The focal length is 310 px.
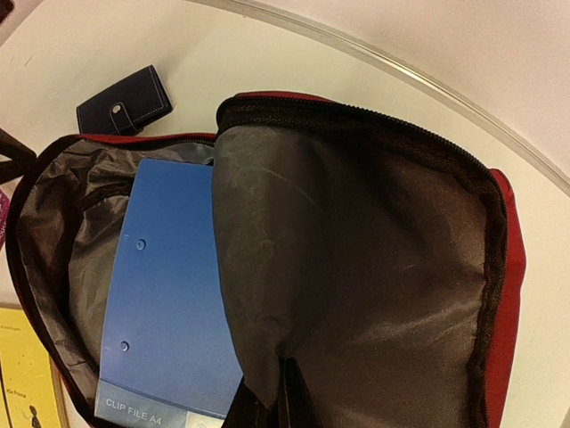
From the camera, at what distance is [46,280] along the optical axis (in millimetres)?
222

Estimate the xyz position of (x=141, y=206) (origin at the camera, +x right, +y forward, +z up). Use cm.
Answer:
(-11.4, 23.8, 0.7)

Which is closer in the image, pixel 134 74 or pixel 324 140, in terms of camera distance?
pixel 324 140

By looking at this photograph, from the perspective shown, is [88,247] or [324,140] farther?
[88,247]

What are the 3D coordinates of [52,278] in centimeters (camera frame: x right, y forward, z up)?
(-21.0, 22.7, -5.9)

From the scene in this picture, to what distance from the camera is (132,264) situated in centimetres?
22.8

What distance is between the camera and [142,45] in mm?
337

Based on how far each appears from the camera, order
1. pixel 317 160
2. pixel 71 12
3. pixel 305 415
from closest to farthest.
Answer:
pixel 305 415 → pixel 317 160 → pixel 71 12

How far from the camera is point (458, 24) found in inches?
9.90

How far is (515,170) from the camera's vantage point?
0.29m

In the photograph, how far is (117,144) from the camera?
232 millimetres

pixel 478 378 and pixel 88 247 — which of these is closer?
pixel 478 378

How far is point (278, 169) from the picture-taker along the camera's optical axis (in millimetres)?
146

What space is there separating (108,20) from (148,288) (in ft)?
1.36

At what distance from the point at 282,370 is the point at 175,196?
191 millimetres

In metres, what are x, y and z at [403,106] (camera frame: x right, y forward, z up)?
(0.140, 0.312, 0.121)

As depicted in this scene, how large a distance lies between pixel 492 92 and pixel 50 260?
522 millimetres

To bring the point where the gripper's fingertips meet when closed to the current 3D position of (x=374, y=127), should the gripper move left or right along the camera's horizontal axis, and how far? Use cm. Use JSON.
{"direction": "right", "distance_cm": 4.9}

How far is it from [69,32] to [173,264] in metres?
0.44

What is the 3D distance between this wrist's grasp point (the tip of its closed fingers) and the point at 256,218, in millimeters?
62

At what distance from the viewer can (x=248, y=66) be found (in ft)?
1.06

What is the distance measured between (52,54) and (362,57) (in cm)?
46.1

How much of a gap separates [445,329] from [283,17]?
0.41 m

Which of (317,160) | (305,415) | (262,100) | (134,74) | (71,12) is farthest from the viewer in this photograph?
(71,12)

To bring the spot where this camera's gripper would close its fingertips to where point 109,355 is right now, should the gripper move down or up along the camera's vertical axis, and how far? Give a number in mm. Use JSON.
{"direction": "down", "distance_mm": 66}

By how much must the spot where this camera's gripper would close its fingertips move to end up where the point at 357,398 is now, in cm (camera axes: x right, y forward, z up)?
(5.3, 9.0, -7.7)

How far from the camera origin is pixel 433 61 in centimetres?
32.0
